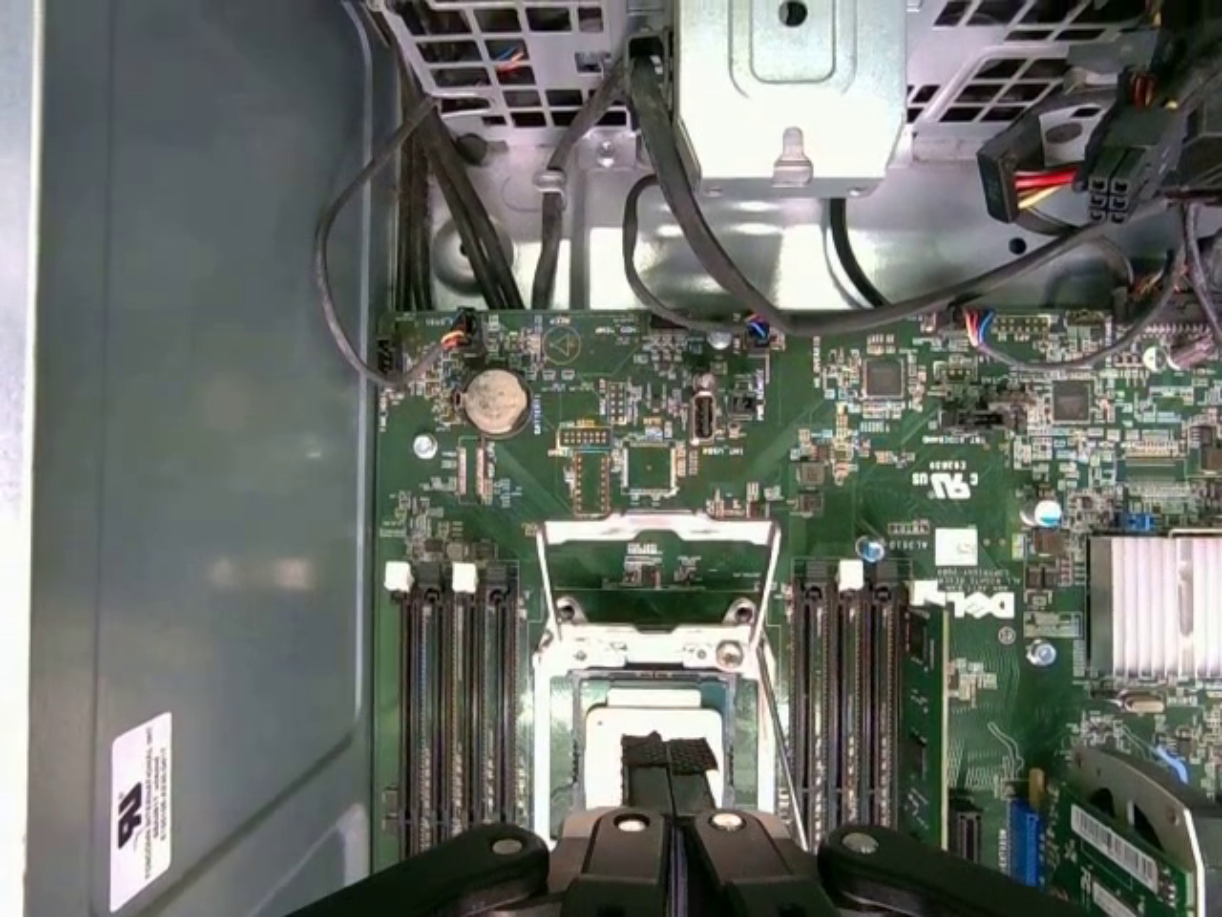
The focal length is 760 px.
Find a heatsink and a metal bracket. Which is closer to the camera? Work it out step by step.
Heatsink: at (1156, 608), depth ≈ 22.3 cm
Metal bracket: at (787, 85), depth ≈ 16.0 cm
Depths: 16.0 < 22.3
Closer to the camera: metal bracket
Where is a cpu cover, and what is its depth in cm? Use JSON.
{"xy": [659, 522], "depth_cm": 23.8}
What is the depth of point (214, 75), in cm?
15.6
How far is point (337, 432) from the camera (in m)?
0.222
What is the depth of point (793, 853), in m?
0.099
